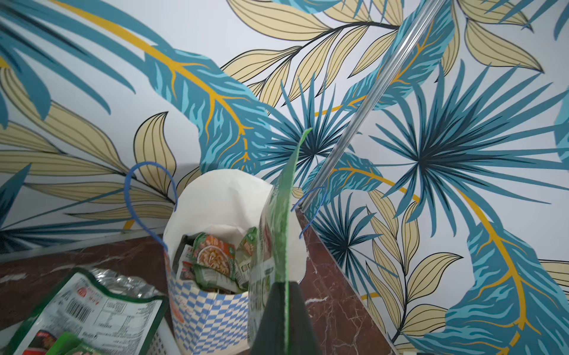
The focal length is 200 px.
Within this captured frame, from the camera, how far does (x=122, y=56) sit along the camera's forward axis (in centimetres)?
32.5

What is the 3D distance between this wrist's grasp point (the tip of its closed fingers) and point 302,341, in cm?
3.6

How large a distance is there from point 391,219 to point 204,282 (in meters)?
0.609

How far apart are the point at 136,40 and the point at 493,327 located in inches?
38.54

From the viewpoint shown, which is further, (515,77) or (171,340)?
(515,77)

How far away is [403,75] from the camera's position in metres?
0.655

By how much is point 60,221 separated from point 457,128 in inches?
39.50

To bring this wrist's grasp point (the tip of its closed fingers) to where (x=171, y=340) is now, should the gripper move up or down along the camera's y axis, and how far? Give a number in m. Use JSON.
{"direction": "down", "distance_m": 0.214}

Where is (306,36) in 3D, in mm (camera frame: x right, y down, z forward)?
(54, -312, 473)

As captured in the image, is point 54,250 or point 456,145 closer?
point 54,250

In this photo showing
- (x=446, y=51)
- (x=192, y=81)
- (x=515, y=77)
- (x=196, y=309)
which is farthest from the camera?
(x=446, y=51)

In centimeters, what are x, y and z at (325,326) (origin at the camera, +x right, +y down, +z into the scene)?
(12.3, 41.7, 58.9)

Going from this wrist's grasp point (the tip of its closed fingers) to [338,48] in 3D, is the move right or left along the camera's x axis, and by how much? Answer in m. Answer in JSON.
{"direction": "right", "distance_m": 0.149}

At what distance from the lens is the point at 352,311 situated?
0.669m

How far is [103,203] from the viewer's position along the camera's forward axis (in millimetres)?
465

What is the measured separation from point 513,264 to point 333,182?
0.548 m

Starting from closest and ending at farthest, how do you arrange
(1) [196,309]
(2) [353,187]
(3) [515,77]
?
(1) [196,309] → (3) [515,77] → (2) [353,187]

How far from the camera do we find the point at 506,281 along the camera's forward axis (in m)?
0.485

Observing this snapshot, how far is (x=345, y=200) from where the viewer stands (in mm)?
830

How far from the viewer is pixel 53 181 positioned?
0.384 metres

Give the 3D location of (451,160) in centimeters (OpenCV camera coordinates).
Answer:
(47.3, -4.3, 56.2)

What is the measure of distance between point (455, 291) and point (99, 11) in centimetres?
95.6

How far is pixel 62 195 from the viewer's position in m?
0.408

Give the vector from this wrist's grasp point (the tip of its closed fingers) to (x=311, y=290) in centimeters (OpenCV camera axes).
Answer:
(9.1, 30.1, 56.3)

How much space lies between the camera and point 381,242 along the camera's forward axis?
721 millimetres

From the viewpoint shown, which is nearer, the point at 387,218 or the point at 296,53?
the point at 296,53

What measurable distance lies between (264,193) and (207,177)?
5.74 inches
